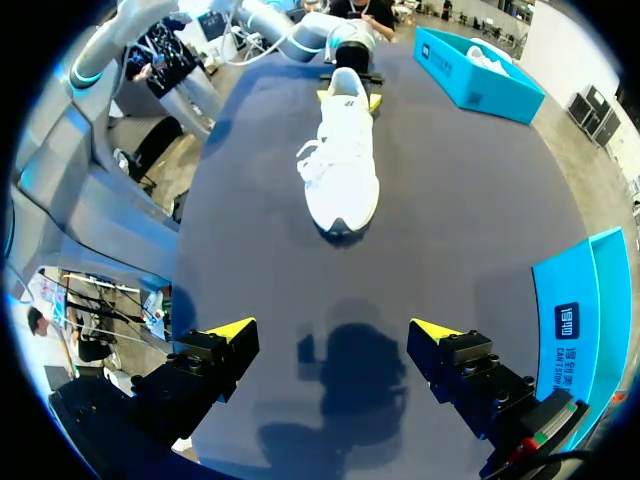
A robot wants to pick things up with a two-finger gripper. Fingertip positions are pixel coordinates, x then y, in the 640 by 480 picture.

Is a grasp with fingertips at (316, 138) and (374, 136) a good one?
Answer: Yes

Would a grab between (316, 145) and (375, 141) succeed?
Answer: Yes

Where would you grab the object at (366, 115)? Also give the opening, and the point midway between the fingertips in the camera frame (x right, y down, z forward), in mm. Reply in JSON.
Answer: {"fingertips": [[315, 146], [375, 145]], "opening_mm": 90, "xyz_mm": [17, -150, 288]}

